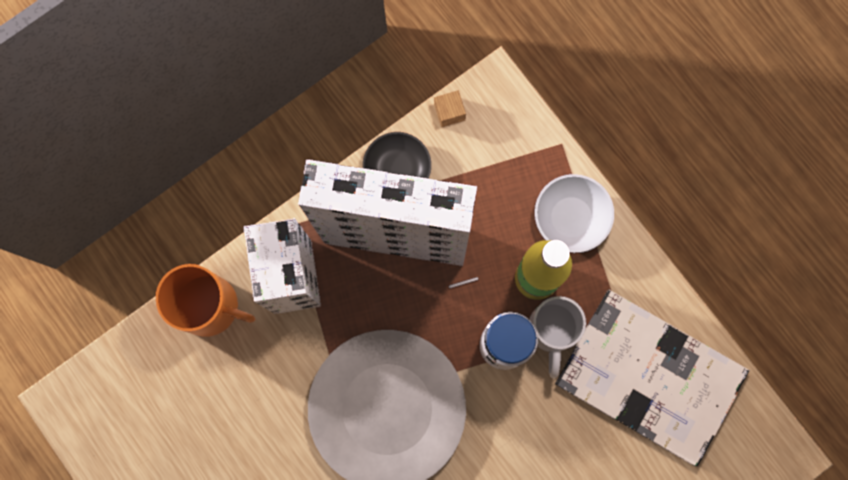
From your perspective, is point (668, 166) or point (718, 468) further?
point (668, 166)

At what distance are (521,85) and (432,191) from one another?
374 millimetres

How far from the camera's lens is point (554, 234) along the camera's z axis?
1448 mm

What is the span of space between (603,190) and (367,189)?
0.394 m

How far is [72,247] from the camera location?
2.119m

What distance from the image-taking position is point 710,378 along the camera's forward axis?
140.8 centimetres

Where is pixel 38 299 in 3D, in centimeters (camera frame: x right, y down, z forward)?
(-78.3, 12.1, 215.5)

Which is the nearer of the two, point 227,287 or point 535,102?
point 227,287

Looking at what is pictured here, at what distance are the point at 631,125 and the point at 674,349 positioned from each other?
0.879 metres

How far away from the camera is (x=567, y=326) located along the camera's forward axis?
4.704ft

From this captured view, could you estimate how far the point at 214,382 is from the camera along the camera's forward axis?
1.432 m

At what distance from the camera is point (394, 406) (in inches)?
55.88

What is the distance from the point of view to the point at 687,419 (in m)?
1.400

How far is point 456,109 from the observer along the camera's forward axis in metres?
1.451

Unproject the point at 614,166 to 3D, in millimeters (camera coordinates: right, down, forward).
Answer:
(392, -151, 2186)

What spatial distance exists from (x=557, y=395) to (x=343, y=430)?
0.290 metres

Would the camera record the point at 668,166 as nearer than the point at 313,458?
No
